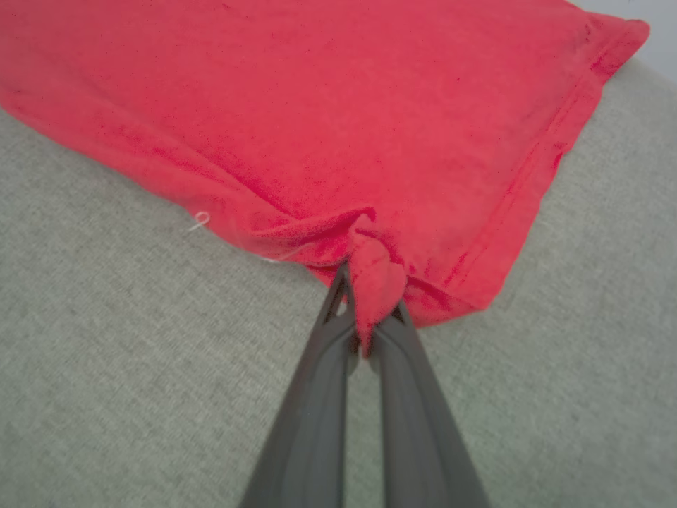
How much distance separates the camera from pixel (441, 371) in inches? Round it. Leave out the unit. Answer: 5
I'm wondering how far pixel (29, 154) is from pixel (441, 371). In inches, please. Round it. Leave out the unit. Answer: 8
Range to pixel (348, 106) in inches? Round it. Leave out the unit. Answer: 7
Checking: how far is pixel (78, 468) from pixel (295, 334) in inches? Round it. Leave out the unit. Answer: 4
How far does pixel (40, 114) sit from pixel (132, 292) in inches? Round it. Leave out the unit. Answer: 4
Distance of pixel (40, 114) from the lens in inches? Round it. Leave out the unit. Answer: 6
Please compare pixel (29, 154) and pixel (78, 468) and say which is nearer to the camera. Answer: pixel (78, 468)
